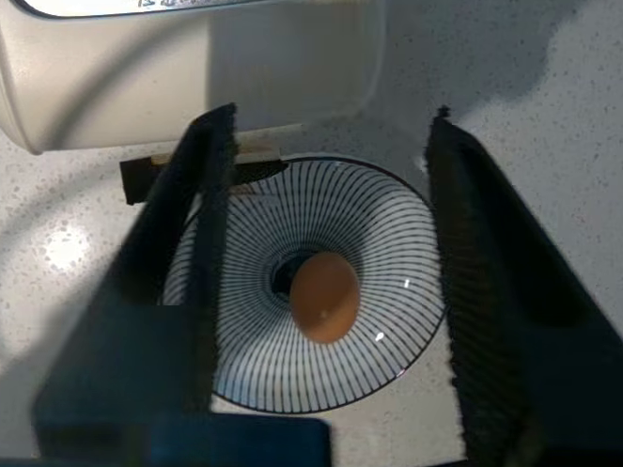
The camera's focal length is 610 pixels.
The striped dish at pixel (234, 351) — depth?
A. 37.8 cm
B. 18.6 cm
A

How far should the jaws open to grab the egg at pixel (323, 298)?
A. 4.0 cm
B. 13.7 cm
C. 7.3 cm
A

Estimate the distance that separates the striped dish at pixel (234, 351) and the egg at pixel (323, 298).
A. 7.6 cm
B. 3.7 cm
A

